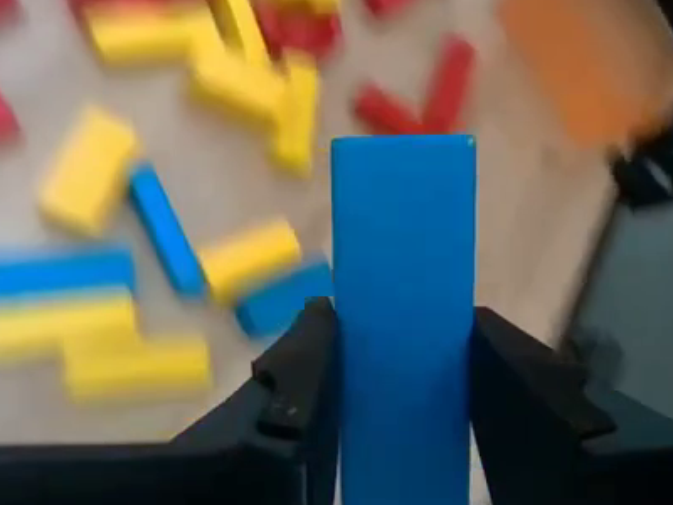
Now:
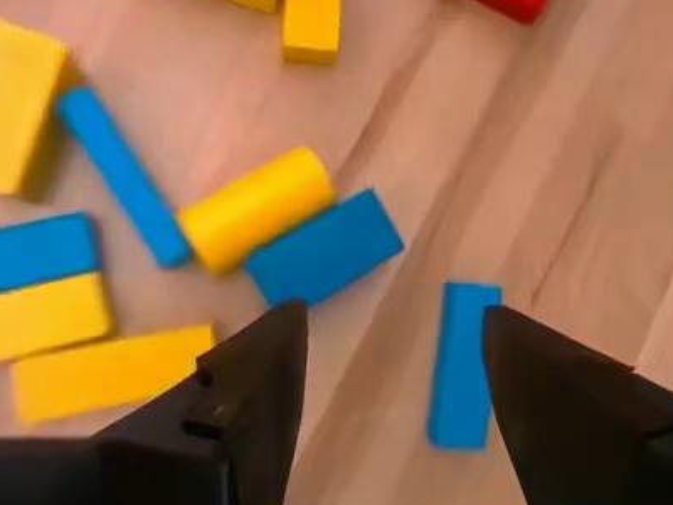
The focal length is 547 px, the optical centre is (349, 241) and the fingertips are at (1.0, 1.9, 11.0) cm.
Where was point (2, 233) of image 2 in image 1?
[72, 255]
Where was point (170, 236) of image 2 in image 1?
[192, 268]
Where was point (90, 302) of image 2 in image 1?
[126, 311]
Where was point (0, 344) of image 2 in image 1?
[57, 333]
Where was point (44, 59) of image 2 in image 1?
[121, 142]
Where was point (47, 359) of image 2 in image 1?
[92, 350]
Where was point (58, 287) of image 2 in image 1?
[105, 297]
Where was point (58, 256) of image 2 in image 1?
[108, 276]
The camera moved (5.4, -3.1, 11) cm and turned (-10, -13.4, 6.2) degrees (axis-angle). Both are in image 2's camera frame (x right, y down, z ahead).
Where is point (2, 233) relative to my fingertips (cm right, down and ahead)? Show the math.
Same point in image 1: (72, 255)
Lens distortion: small
Without the rotation = (72, 255) rotated by (10, 13.4, -6.2) degrees = (215, 183)
Disparity in x = 215 - 2 = 213 px
Pixels from centre = 215 - 349 = -134 px
Depth = (focal length * move right - pixels from centre * move ahead) / disparity = (547 * 5.4 - (-134) * 11) / 213 = (2953.8 - (-1474)) / 213 = 4427.8 / 213 = 20.8 cm
Right of the camera ≈ -13.4 cm
Down from the camera ≈ -0.3 cm
From the fingertips = (right, down, depth) - fingertips = (-13.4, -0.3, 20.8) - (1.0, 1.9, 11.0) = (-14.4, -2.2, 9.8) cm
Would closing now pinch that exact spot? no
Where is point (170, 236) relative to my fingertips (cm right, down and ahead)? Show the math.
Same point in image 1: (192, 268)
Lens distortion: small
Without the rotation = (192, 268) rotated by (10, 13.4, -6.2) degrees = (322, 182)
Disparity in x = 322 - 170 = 152 px
Pixels from centre = 322 - 349 = -27 px
Depth = (focal length * move right - pixels from centre * move ahead) / disparity = (547 * 5.4 - (-27) * 11) / 152 = (2953.8 - (-297)) / 152 = 3250.8 / 152 = 21.4 cm
Right of the camera = (x - centre x) * depth / focal length = (170 - 349) * 21.4 / 547 = -7.0 cm
Down from the camera = (y - centre y) * depth / focal length = (236 - 241) * 21.4 / 547 = -0.2 cm
From the fingertips = (right, down, depth) - fingertips = (-7.0, -0.2, 21.4) - (1.0, 1.9, 11.0) = (-8.0, -2.1, 10.4) cm
Would closing now pinch that exact spot? no
